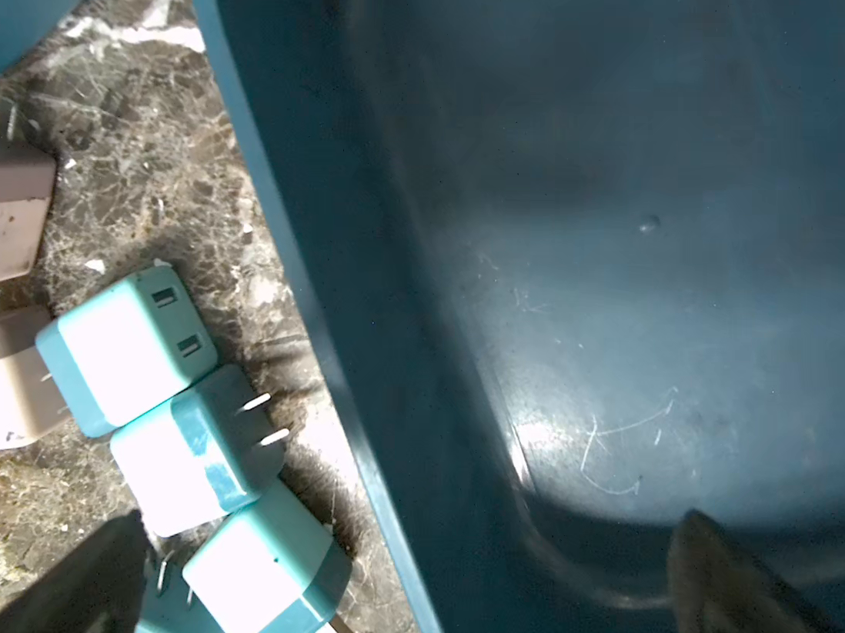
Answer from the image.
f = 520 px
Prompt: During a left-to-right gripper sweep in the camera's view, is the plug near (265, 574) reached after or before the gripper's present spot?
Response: before

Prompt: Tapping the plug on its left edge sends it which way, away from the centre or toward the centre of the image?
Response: toward the centre

